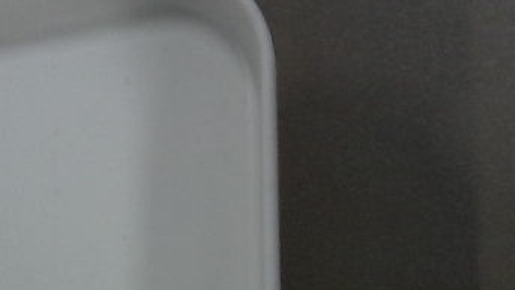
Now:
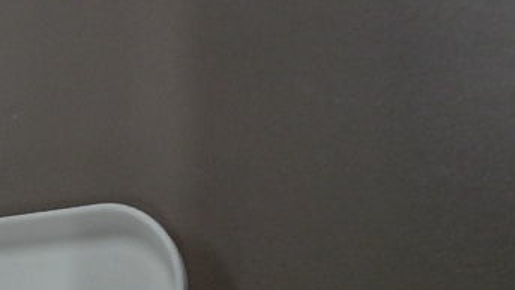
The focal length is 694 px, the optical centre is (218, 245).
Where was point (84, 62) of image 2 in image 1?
out of view
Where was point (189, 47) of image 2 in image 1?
out of view
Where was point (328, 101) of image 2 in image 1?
out of view
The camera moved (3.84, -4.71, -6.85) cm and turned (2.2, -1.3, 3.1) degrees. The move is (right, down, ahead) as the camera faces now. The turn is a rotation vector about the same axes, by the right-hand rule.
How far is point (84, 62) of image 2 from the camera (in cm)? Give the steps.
Match in image 1: out of view, so can't triangulate
Depth ≈ 31.1 cm
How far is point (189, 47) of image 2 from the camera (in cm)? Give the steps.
Match in image 1: out of view, so can't triangulate
Depth ≈ 29.1 cm
